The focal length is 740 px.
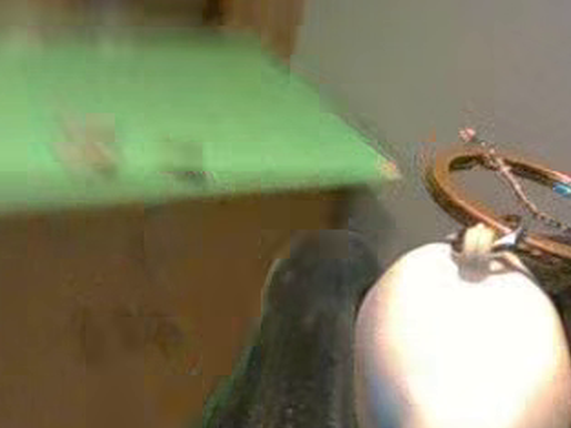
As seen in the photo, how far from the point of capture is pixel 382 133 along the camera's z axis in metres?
0.886

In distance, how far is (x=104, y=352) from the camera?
924mm

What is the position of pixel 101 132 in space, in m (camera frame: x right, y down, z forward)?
(-0.187, -0.085, 0.781)

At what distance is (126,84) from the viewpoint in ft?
2.846

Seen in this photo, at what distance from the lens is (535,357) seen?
0.067m

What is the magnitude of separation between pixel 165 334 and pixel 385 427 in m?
0.897

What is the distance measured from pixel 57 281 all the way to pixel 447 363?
2.740 ft

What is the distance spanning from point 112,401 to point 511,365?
0.961 meters

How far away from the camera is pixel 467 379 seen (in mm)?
66

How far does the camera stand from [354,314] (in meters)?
0.078

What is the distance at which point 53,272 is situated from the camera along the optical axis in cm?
85.0

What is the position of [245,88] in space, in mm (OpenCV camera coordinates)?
(-47, -156, 913)

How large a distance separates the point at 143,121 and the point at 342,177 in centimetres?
22.3

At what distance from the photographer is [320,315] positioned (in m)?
0.073

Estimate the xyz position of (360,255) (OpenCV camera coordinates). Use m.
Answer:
(0.009, 0.005, 0.087)

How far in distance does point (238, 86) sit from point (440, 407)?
86.9 centimetres

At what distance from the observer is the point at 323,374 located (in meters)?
0.066
